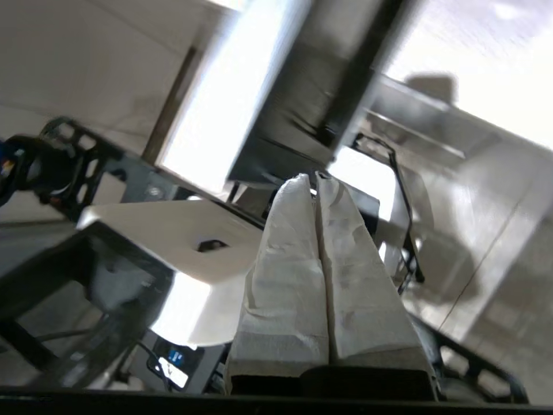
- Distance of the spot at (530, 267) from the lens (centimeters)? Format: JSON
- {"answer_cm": 112.1}
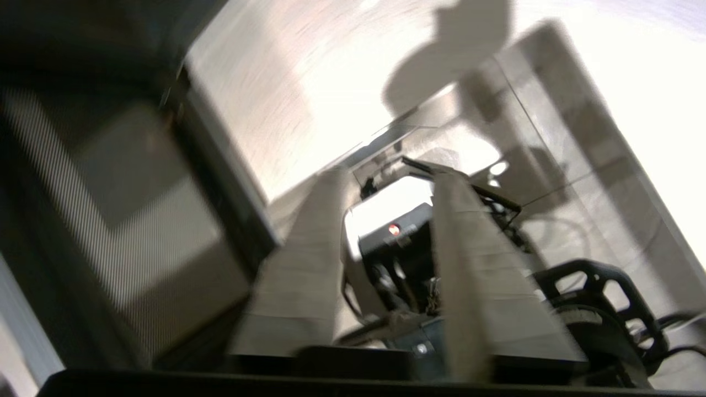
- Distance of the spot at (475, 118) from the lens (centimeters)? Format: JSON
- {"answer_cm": 114.0}
